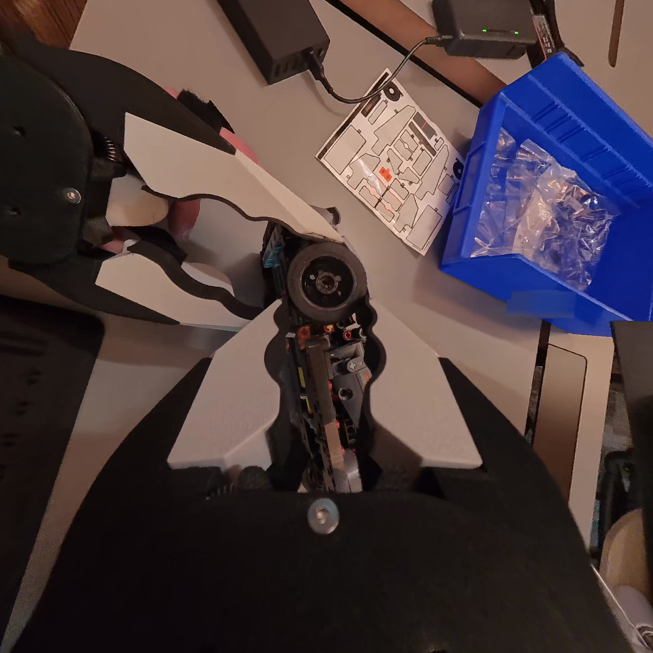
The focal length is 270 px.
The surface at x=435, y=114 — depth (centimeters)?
The camera is 33.7 cm from the surface at x=435, y=114.
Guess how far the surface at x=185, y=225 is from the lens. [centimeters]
That's 18.0 cm.
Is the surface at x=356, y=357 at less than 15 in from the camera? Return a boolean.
True
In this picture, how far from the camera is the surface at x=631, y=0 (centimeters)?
Close to 43.5 cm.
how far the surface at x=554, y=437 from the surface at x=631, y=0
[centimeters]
About 69.6 cm apart.
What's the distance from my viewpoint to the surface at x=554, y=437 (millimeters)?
Close to 398 mm.
